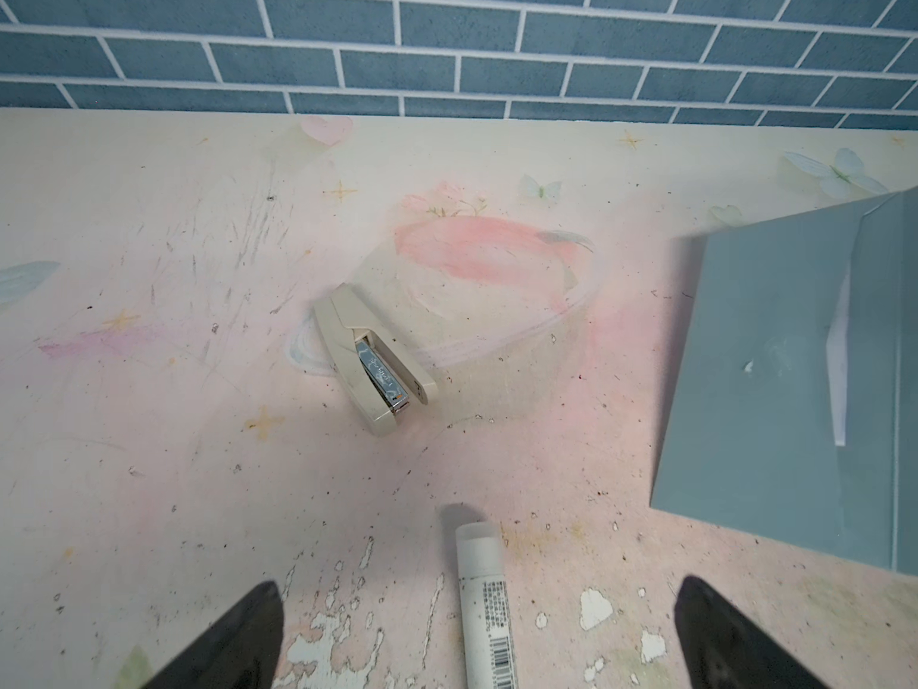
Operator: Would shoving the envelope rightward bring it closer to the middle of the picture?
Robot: No
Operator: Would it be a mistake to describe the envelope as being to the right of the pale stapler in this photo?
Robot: No
